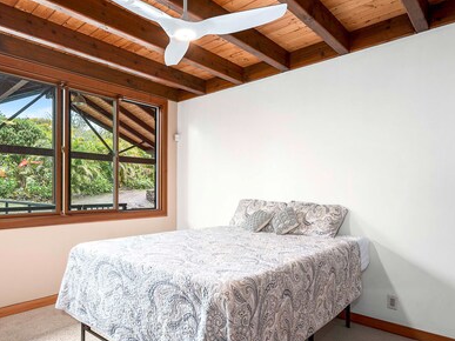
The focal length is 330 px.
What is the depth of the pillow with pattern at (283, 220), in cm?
315.0
